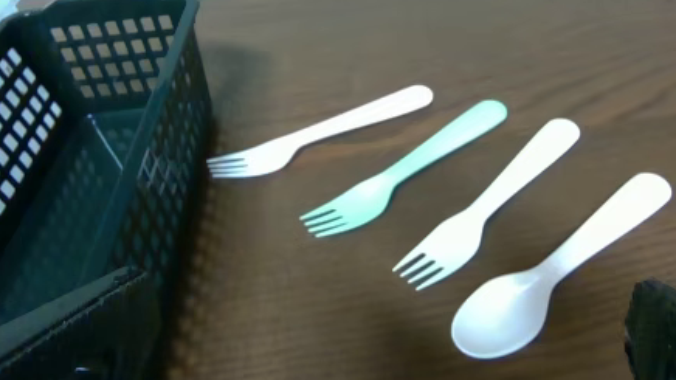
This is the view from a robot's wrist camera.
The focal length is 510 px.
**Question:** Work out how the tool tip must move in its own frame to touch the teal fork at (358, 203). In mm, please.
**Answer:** 18 mm to the left; 91 mm down; 179 mm forward

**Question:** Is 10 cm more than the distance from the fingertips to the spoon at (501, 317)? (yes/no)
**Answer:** No

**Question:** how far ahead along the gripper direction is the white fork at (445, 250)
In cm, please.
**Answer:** 14.6 cm

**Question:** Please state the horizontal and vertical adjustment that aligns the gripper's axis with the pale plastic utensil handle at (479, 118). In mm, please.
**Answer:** 61 mm to the right; 65 mm down

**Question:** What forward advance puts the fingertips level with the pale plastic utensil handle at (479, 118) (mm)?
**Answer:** 245 mm

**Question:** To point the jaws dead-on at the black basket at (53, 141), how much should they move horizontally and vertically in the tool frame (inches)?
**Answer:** 9.0 in to the left; 3.0 in down

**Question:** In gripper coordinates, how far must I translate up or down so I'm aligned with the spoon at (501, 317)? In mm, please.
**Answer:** 108 mm down

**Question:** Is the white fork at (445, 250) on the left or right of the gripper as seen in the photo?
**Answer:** Right

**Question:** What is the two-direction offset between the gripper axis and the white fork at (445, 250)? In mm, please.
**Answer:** 30 mm to the right; 99 mm down

